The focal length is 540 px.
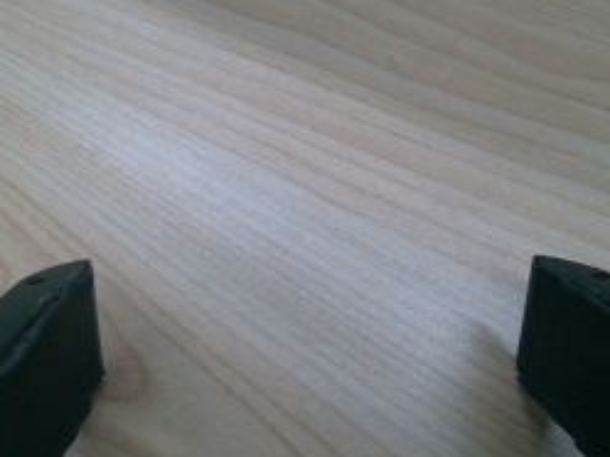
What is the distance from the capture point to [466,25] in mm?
155

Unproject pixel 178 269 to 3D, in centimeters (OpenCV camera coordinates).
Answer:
(-2.7, 0.9, 11.0)

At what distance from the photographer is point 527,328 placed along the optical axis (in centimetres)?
8.8

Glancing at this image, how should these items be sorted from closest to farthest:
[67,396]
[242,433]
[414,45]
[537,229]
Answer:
[67,396]
[242,433]
[537,229]
[414,45]

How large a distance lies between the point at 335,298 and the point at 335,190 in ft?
0.088

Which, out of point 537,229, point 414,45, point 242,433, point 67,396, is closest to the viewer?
point 67,396

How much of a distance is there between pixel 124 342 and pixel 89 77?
74 mm

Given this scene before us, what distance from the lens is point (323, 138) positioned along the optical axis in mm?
131

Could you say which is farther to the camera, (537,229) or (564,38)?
(564,38)

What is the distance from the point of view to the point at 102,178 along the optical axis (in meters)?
0.121

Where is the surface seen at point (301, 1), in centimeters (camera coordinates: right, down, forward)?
(-0.1, -6.6, 15.7)

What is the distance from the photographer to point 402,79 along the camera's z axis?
143 mm

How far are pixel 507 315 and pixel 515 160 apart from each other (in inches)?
1.59

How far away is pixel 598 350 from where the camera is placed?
2.87 inches

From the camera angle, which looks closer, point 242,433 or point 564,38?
point 242,433

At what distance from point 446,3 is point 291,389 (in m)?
0.121

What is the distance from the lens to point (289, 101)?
0.136 meters

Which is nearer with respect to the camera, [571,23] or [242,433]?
[242,433]

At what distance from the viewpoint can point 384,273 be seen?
11.3cm

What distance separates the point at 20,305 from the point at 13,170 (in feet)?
0.214

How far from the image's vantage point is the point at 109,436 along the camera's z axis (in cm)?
9.2

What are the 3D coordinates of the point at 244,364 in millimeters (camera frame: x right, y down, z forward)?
(-12, 26, 101)

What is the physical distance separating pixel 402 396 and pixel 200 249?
0.050m
